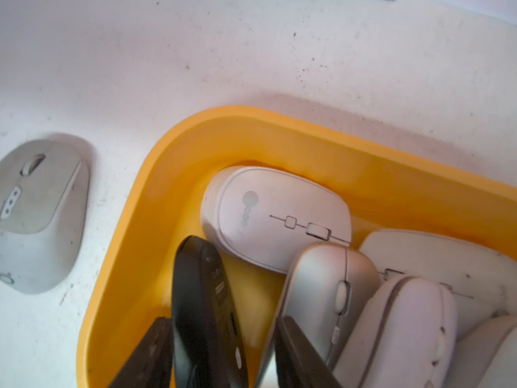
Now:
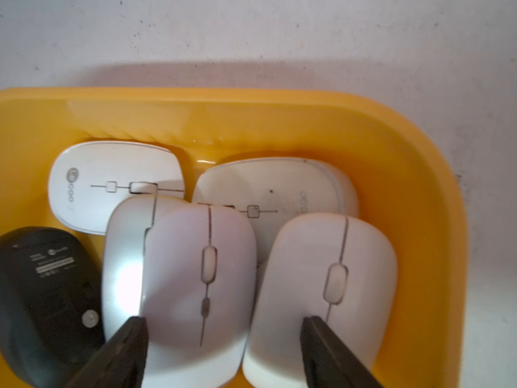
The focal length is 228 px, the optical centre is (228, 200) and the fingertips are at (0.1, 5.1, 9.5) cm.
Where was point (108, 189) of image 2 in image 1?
[287, 224]
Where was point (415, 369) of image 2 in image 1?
out of view
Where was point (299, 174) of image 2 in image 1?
[497, 267]
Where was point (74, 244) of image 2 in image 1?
[222, 267]
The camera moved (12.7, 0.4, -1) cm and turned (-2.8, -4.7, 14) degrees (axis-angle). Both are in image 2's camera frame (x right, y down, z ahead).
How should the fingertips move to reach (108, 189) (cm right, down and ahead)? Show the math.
Same point in image 1: (287, 224)
Lens distortion: small
Without the rotation = (287, 224) rotated by (2.8, 4.7, -14) degrees = (310, 196)
Shift in x = 310 - 108 = 202 px
Pixels from centre = 310 - 228 = 82 px
Depth = (focal length × move right - pixels from centre × move ahead) / shift = (228 × 12.7 - 82 × (-1)) / 202 = (2895.6 - (-82)) / 202 = 2977.6 / 202 = 14.7 cm
Right of the camera = (x - centre x) × depth / focal length = (108 - 228) × 14.7 / 228 = -7.7 cm
Down from the camera = (y - centre y) × depth / focal length = (189 - 200) × 14.7 / 228 = -0.7 cm
From the fingertips = (right, down, depth) - fingertips = (-7.7, -0.7, 14.7) - (0.1, 5.1, 9.5) = (-7.8, -5.8, 5.2) cm
Would closing now pinch that exact spot? no
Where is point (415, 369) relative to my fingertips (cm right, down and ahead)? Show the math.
Same point in image 1: out of view, so can't triangulate
Estimated depth ≈ 8.5 cm
Right of the camera ≈ 7.0 cm
Down from the camera ≈ 5.9 cm
From the fingertips = (right, down, depth) - fingertips = (7.0, 5.9, 8.5) - (0.1, 5.1, 9.5) = (6.9, 0.8, -1.0) cm
Would closing now pinch that exact spot? no
